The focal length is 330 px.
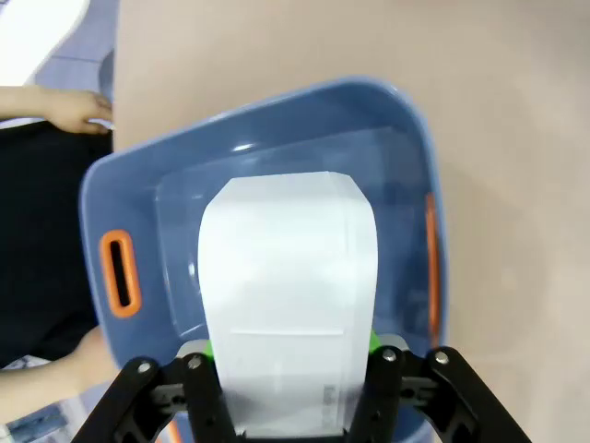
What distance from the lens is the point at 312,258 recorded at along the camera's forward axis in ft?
0.277

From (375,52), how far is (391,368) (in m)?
0.226

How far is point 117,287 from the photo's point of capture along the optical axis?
28.8 centimetres

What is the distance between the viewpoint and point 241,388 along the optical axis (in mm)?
96

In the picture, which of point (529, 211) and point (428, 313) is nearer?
point (529, 211)

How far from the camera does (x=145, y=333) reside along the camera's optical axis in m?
0.302

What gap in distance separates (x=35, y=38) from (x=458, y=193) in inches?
37.21

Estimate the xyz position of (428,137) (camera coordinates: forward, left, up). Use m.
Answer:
(0.137, -0.059, 0.040)

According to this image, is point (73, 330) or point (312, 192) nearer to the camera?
point (312, 192)

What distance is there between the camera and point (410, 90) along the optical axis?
0.222 m

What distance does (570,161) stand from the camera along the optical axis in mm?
174

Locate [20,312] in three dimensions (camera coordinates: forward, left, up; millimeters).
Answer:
(354, 395, -124)

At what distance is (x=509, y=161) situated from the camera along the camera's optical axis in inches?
7.72

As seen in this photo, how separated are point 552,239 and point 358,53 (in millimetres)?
202

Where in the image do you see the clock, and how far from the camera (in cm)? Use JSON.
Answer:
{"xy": [288, 287], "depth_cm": 8.6}

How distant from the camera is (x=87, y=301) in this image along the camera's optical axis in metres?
0.448

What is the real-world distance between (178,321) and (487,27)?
1.300 feet

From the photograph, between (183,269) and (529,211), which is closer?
(529,211)
